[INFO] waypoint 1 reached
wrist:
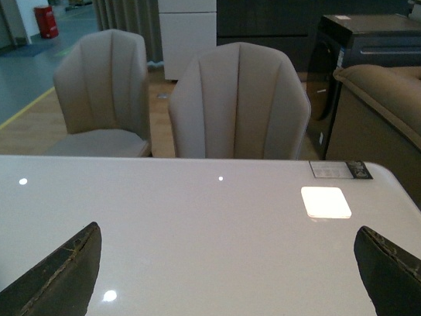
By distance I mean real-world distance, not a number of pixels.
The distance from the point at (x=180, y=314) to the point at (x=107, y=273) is 14.8 cm.
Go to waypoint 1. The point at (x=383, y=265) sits 8.6 cm from the camera.
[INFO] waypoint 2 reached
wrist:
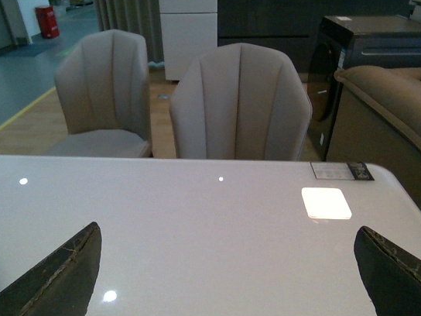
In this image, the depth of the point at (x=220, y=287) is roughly 48.7 cm.
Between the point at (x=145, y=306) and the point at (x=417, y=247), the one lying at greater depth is the point at (x=417, y=247).
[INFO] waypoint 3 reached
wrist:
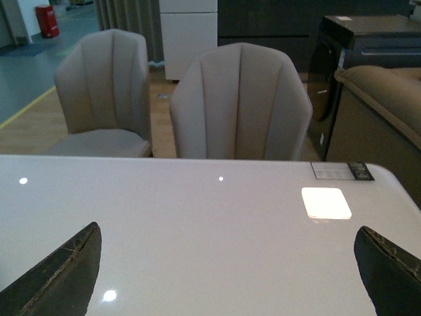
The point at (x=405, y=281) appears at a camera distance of 7.8 cm.
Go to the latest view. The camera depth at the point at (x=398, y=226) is 61.6 cm.
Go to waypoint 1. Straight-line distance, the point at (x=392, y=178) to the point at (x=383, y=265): 78.8 cm.
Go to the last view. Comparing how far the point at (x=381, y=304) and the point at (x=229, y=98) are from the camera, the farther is the point at (x=229, y=98).
